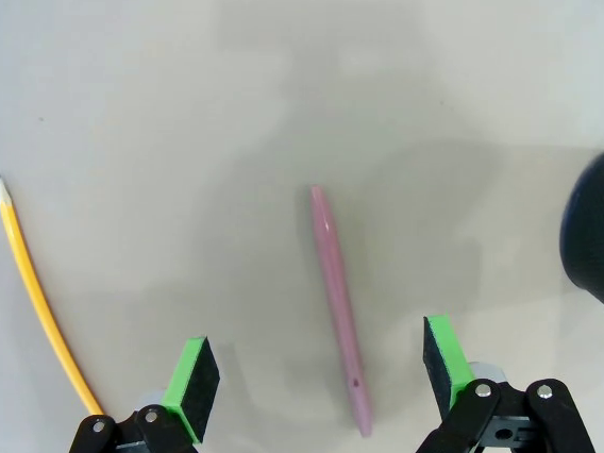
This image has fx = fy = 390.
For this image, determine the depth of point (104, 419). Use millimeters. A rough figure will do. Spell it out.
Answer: eighty-seven millimetres
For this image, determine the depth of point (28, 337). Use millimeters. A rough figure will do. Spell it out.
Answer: one hundred seventy-eight millimetres
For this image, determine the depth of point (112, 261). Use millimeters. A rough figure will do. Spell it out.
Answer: one hundred sixty-three millimetres
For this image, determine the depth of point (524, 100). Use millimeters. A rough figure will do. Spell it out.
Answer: one hundred forty-two millimetres
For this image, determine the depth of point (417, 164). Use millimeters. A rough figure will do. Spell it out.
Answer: one hundred fifty-one millimetres
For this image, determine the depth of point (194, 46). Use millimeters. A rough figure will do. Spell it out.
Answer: one hundred thirty-four millimetres
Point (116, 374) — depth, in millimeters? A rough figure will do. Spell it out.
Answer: one hundred eighty-five millimetres
